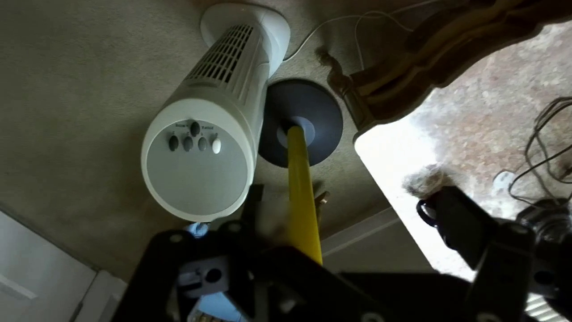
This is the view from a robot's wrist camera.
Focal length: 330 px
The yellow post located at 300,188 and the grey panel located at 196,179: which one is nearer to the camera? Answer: The grey panel.
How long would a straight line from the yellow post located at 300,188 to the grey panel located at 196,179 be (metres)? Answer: Approximately 0.441 m.
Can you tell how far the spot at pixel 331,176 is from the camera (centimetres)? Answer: Approximately 134.2 cm.
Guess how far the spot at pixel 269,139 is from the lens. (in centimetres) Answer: Approximately 119.3 cm.
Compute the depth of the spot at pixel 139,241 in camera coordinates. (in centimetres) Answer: Approximately 148.9 cm.
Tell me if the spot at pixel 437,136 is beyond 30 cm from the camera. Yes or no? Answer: Yes.
